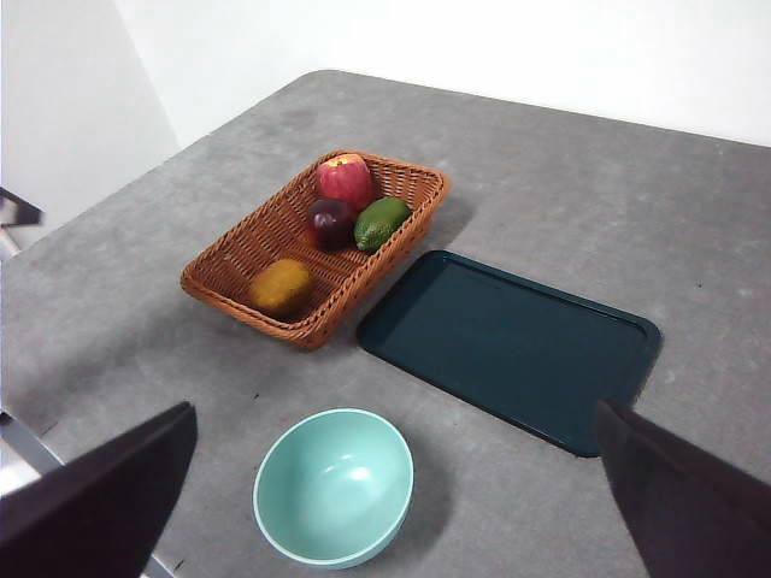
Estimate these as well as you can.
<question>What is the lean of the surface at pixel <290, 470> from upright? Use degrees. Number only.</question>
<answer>23</answer>
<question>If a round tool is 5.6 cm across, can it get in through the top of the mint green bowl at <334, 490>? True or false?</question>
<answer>True.</answer>
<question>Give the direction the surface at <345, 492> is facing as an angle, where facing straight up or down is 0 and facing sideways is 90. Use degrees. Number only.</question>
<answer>4</answer>
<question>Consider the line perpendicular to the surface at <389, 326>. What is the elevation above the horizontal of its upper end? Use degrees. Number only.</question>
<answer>90</answer>
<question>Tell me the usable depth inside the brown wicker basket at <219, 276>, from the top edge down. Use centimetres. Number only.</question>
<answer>5.2</answer>
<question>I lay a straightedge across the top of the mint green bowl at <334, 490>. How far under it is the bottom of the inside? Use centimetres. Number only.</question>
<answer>5.1</answer>
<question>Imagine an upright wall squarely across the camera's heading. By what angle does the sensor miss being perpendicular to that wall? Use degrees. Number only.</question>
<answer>45</answer>
